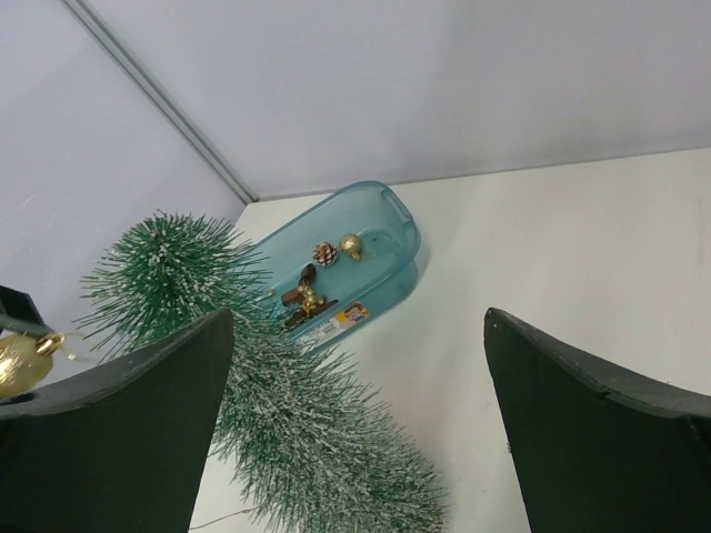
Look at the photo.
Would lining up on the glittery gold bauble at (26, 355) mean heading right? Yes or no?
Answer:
no
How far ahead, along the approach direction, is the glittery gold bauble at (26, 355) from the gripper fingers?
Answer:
The approach depth from the fingertips to the glittery gold bauble at (26, 355) is about 4.2 centimeters.
